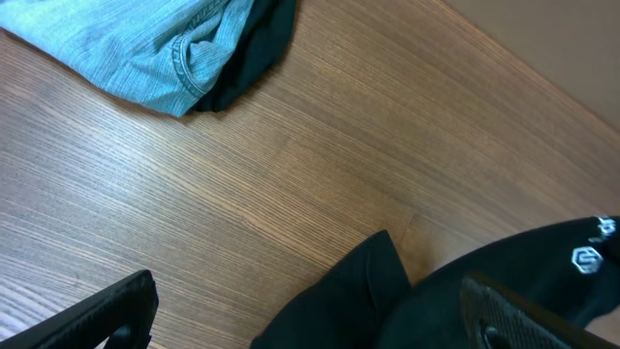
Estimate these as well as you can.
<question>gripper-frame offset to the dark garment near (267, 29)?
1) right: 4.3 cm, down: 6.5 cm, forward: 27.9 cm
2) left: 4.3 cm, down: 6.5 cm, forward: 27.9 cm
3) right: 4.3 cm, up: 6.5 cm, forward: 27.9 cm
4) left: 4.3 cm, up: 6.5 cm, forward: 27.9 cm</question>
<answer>4)</answer>
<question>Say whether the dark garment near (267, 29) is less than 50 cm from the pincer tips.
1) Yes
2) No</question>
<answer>1)</answer>
